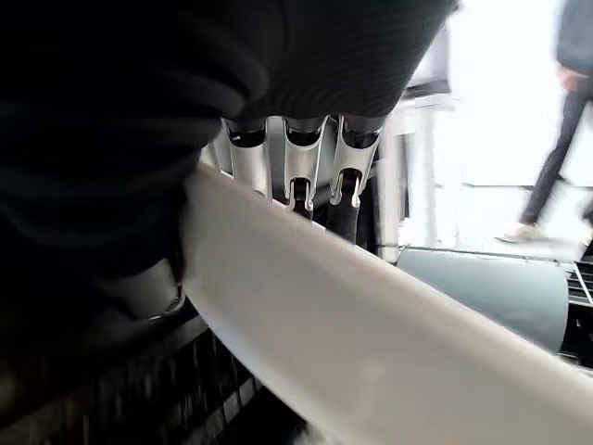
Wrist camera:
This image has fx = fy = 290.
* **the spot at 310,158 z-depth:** 13.5 cm
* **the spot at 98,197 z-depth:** 6.0 cm
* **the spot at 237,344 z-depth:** 8.9 cm
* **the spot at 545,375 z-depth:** 6.0 cm
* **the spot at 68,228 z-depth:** 6.4 cm
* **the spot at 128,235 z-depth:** 7.1 cm
